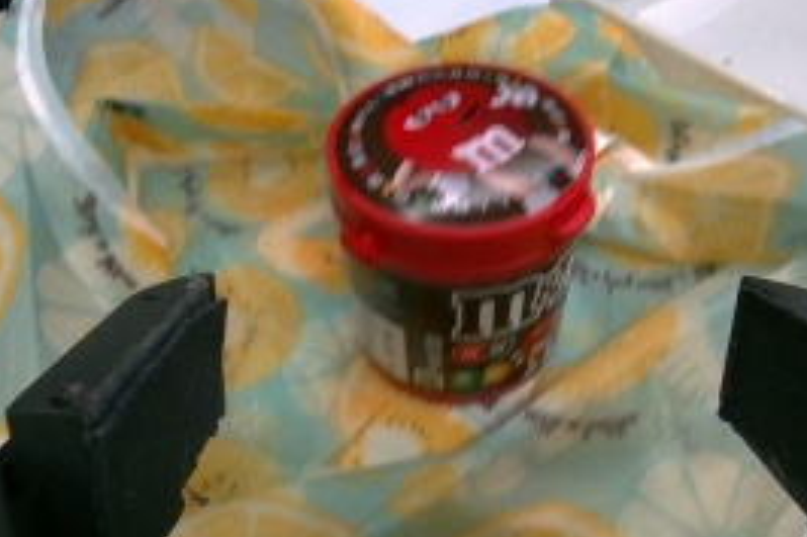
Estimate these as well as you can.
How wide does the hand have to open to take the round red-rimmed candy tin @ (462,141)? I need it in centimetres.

Looks like 5.3 centimetres.

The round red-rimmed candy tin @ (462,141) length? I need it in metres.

Roughly 0.091 metres at its longest.

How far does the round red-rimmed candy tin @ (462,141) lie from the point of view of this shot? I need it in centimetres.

Close to 15.4 centimetres.

